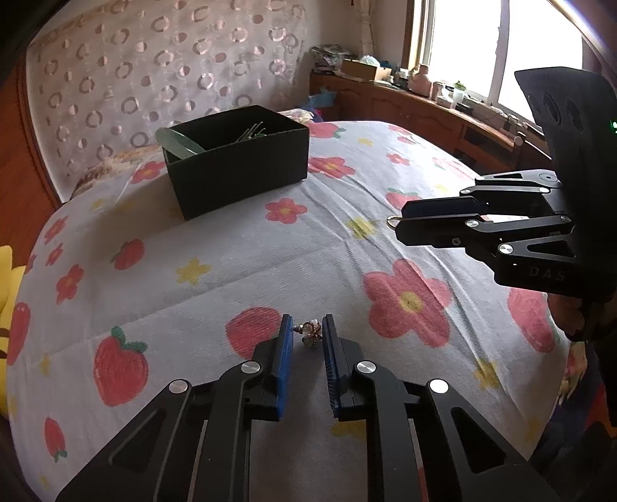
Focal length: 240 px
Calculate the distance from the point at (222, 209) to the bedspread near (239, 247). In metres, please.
0.054
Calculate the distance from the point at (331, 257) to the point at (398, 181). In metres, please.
0.148
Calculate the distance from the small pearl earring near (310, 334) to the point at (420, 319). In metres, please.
0.072
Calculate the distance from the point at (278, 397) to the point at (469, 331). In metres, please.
0.133
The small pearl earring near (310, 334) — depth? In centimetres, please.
12.2
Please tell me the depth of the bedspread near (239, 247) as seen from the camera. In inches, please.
6.7
